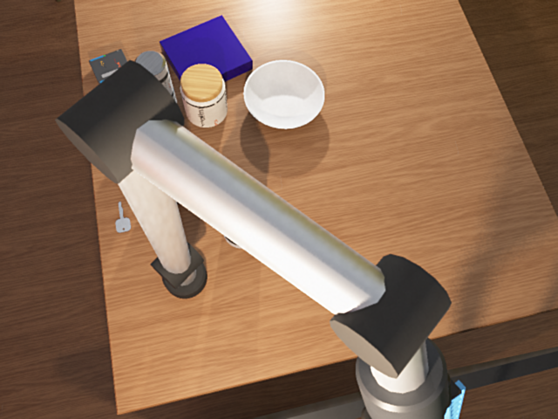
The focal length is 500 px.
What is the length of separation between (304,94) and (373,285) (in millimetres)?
725

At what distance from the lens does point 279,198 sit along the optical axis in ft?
1.068

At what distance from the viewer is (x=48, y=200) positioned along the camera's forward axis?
182.5 centimetres

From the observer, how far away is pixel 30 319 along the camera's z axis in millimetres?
1668

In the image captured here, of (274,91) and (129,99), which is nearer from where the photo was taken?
(129,99)

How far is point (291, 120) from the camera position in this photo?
0.965 metres

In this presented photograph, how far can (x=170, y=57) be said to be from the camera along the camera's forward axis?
0.982 meters

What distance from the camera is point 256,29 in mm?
1050

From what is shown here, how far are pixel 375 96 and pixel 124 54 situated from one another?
0.511 metres

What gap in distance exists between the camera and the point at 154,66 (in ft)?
2.776

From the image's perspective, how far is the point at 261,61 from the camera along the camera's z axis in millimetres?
1020

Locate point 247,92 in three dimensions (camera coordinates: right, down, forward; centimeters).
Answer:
(-6.0, -22.2, 95.5)

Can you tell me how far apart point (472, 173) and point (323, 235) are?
27.94 inches

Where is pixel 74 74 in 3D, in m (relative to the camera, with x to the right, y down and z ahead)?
(-0.822, -0.542, 2.027)

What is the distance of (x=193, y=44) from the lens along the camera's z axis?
0.995 meters

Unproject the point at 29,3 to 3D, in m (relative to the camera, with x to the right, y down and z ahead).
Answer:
(-1.067, -0.881, 2.154)

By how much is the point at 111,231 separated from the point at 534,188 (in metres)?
0.771

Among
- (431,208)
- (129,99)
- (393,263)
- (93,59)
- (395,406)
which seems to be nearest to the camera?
(129,99)

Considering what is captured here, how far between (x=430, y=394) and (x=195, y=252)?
0.454 metres

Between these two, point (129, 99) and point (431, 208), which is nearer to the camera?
point (129, 99)

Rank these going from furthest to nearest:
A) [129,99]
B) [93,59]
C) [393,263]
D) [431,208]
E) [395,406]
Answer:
[93,59] > [431,208] > [395,406] > [393,263] > [129,99]

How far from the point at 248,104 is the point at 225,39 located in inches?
6.32
